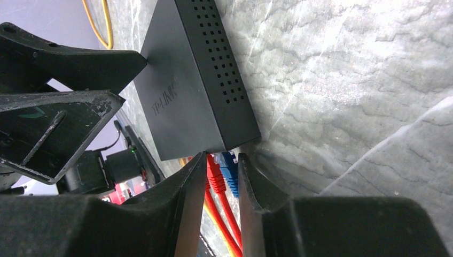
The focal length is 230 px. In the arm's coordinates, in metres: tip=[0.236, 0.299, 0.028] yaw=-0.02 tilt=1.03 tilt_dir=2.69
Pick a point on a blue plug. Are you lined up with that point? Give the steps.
Blue plug: pixel (225, 159)
Spot straight below the gripper: (221, 156)
Error right in the picture ~ 0.004 m
Error up in the picture ~ 0.000 m
Picture right, in the arm's axes = (cos(yaw), sin(yaw)) = (cos(-0.02), sin(-0.02)) = (1.000, -0.020)
Picture up, in the arm's axes = (-sin(yaw), cos(yaw)) = (0.020, 1.000)
Move = error right * picture right + error up * picture up = 0.004 * (1.000, -0.020) + 0.000 * (0.020, 1.000) = (0.004, 0.000) m
Goal = tip + move = (0.236, 0.299) + (0.004, 0.000) = (0.240, 0.299) m
Distance to move = sqrt(0.004**2 + 0.000**2) = 0.004 m
Lined up (within 0.02 m)? 0.004 < 0.02, so yes
